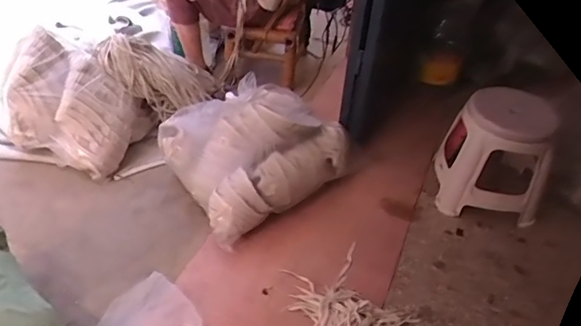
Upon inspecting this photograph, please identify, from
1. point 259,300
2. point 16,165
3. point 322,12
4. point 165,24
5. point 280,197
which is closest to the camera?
point 259,300

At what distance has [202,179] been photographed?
134.5 cm

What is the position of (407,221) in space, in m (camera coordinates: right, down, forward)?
(0.348, 0.175, 1.395)

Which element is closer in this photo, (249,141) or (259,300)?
(259,300)

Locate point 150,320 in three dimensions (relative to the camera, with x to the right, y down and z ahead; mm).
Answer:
(-313, 350, 1041)

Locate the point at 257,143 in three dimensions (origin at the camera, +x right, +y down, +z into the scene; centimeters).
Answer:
(-9.5, -5.6, 134.0)

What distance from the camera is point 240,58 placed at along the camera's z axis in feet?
6.307

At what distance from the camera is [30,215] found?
1274mm

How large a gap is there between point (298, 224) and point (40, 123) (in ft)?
2.904

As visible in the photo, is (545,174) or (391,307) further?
(545,174)

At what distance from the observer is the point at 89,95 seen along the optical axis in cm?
146.2

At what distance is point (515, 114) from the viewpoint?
4.287ft

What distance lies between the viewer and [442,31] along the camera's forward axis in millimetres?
1618

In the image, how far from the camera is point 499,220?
1368 millimetres

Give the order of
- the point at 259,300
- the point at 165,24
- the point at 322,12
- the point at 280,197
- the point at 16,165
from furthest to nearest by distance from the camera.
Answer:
the point at 165,24
the point at 322,12
the point at 16,165
the point at 280,197
the point at 259,300

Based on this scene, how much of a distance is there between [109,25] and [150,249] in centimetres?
137.1

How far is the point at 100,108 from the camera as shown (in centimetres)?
142.8

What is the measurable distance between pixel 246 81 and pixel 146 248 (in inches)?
25.10

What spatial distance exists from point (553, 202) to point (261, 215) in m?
0.930

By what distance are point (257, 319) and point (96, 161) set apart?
0.730 metres

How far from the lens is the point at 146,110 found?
1.614 meters

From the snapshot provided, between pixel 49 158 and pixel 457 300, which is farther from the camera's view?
pixel 49 158

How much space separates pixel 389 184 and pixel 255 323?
23.57 inches
